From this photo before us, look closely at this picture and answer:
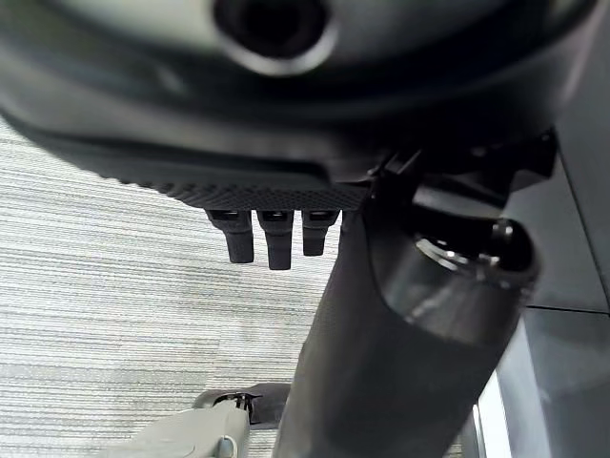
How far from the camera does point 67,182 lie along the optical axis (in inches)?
21.42

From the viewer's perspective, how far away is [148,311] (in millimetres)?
515

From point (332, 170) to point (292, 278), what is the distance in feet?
1.809

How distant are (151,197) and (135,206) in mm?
33

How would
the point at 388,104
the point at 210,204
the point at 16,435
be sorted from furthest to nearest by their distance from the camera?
the point at 16,435
the point at 210,204
the point at 388,104

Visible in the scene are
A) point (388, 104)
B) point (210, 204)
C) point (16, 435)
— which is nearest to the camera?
point (388, 104)

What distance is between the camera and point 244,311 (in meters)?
0.558

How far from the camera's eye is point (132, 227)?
0.549 metres

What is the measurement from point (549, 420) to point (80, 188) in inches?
35.74

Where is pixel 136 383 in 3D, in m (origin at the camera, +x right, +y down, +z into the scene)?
(-0.304, 0.233, 0.481)

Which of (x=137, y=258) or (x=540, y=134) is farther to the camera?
(x=137, y=258)

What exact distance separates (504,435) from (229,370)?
45.2cm

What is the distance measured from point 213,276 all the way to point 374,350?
547mm

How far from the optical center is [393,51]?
0.150 feet

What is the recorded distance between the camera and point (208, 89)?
0.157 ft

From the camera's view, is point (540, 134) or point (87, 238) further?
point (87, 238)

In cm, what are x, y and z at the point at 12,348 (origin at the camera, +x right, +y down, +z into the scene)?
(-49.0, 16.9, 45.3)

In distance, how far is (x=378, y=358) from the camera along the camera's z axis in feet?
0.205

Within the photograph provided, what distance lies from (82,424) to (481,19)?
0.651 metres

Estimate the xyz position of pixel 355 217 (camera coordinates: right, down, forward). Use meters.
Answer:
(0.008, -0.006, 0.068)

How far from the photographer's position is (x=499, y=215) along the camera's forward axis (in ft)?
0.183

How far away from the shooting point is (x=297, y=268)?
61.3 centimetres

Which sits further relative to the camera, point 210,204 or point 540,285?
point 540,285
